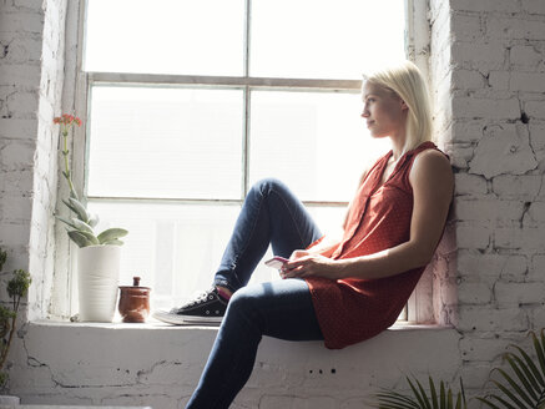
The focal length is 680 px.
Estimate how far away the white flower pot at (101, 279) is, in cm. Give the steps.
Edges: (99, 245), (97, 322)
Physical size ~ 25.6 cm
Size in pixels = sqrt((99 - 97)**2 + (322 - 245)**2) = 77 px
Depth = focal length * physical size / size in pixels = 680 * 25.6 / 77 = 226.1 cm
